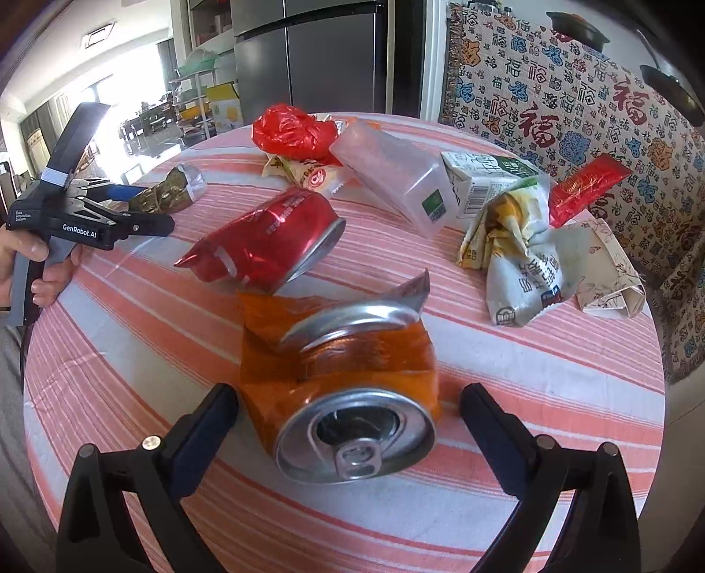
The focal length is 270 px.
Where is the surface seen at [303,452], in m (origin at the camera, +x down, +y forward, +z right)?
(0.046, 0.075, -0.014)

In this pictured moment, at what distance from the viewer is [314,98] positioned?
85.5 cm

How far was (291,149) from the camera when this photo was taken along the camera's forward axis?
171 millimetres

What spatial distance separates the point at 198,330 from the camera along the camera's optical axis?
13.5 cm

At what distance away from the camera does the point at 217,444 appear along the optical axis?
8.6cm

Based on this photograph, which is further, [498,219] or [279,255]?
[498,219]

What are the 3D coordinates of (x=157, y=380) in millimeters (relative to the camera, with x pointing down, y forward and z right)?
(40, 116, -102)

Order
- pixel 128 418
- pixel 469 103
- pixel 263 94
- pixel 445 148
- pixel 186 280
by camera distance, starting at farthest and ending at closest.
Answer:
1. pixel 263 94
2. pixel 469 103
3. pixel 445 148
4. pixel 186 280
5. pixel 128 418

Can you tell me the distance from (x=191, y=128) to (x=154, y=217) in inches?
83.70

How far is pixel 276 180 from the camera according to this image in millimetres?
236

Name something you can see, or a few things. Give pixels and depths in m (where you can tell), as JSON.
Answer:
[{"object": "crumpled wrapper", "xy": [516, 247], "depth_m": 0.126}, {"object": "milk carton", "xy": [480, 185], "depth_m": 0.172}, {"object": "red can", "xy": [269, 243], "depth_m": 0.101}, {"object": "gold packet", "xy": [172, 192], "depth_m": 0.194}, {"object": "crushed orange can", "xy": [348, 388], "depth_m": 0.069}, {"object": "clear plastic box", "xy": [397, 176]}]

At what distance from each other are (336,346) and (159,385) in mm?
106

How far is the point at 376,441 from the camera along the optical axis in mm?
73

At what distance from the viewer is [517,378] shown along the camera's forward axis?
0.119m

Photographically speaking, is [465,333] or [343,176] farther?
[343,176]

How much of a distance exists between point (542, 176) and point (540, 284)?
0.246 feet

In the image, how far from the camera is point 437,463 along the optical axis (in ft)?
0.317

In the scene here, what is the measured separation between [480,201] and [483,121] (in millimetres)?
699
